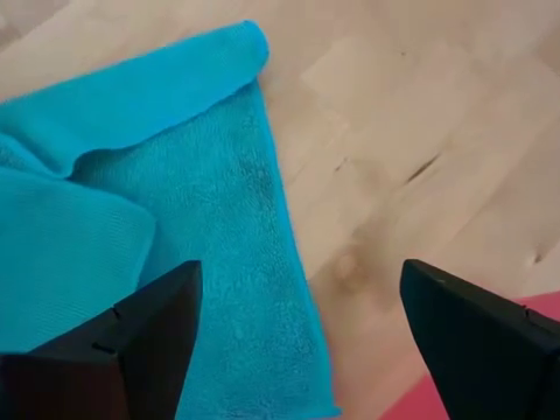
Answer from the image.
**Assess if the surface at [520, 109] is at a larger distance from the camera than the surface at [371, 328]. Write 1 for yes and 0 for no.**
1

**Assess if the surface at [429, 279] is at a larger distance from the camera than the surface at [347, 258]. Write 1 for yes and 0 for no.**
0

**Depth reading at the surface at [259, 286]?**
approx. 21.3 cm

